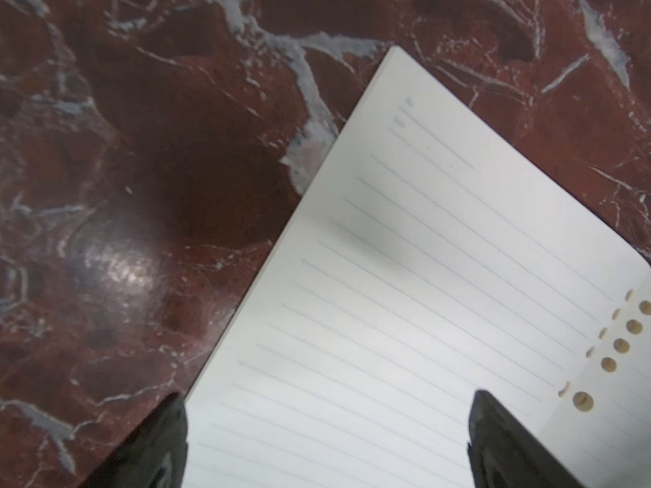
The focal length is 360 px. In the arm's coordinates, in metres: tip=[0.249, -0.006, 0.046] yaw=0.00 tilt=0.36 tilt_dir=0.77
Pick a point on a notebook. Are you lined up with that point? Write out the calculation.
Notebook: at (442, 280)
Where the gripper would land: (303, 337)
Offset right in the image ≈ 0.052 m
Offset up in the image ≈ 0.015 m
Image right, in the arm's axes = (cos(yaw), sin(yaw)) = (cos(0.00), sin(0.00)) = (1.000, 0.000)
Image up, in the arm's axes = (-sin(yaw), cos(yaw)) = (0.000, 1.000)
Move = offset right × image right + offset up × image up = 0.052 × (1.000, 0.000) + 0.015 × (0.000, 1.000) = (0.052, 0.015) m
Target = tip + move = (0.249, -0.006) + (0.052, 0.015) = (0.301, 0.009) m
Length of the move = √(0.052² + 0.015²) = 0.054 m
Lined up (within 0.02 m)? 0.054 ≥ 0.02, so no
